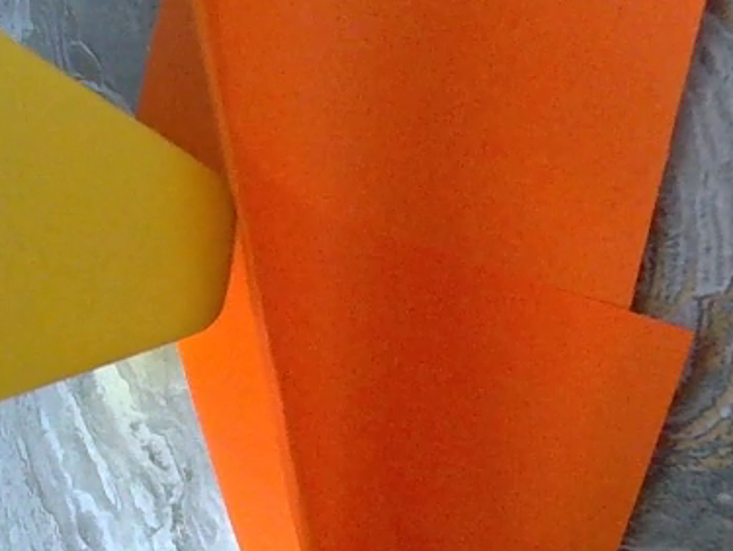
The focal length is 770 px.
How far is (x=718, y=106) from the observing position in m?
0.08

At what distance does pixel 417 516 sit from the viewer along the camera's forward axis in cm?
8.9

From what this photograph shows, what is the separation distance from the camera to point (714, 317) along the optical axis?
7.6 cm

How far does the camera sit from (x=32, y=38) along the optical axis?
0.572 feet

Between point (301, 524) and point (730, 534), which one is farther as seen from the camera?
point (301, 524)

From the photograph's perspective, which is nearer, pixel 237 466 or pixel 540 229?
pixel 540 229

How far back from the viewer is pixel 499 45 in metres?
0.09

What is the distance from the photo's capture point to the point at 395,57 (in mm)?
96

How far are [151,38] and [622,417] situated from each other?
0.358 ft

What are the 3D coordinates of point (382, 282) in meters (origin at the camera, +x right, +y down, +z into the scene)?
(0.002, 0.001, 0.094)

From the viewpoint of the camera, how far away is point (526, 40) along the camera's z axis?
0.09 metres

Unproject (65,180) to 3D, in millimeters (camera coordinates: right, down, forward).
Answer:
(-24, -7, 60)

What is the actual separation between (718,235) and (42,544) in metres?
0.14

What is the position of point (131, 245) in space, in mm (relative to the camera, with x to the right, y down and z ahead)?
(-20, -3, 65)

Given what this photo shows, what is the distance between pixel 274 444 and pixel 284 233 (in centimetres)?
3.0

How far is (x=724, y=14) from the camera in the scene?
7.9 centimetres

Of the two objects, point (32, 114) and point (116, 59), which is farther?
point (116, 59)

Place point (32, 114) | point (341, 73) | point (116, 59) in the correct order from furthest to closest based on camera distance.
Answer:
point (116, 59) → point (341, 73) → point (32, 114)

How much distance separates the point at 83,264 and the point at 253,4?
0.199 feet

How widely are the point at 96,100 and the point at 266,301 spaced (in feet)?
0.15

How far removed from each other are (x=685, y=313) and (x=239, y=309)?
0.199ft

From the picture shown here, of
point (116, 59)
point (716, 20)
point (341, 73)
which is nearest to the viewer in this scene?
point (716, 20)

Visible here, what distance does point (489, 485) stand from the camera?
0.08 m
